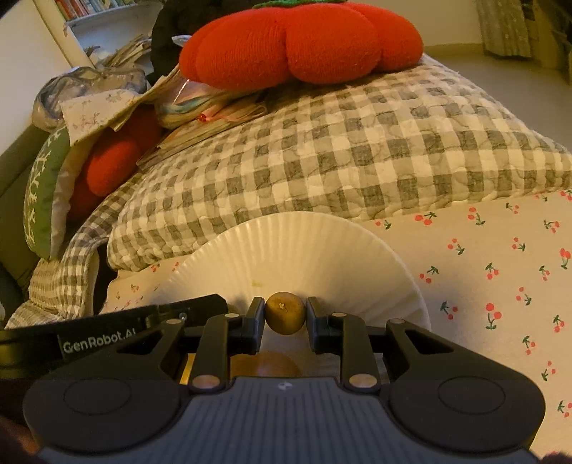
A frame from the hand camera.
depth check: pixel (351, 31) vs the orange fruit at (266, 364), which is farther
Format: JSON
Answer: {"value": "pixel (351, 31)"}
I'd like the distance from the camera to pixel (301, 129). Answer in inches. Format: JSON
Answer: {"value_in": 9.4}
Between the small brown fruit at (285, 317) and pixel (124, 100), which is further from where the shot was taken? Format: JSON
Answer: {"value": "pixel (124, 100)"}
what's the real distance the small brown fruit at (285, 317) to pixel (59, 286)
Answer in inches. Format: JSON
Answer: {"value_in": 17.3}
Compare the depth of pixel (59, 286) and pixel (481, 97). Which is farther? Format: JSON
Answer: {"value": "pixel (59, 286)"}
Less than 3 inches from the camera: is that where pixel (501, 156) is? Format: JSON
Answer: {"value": false}
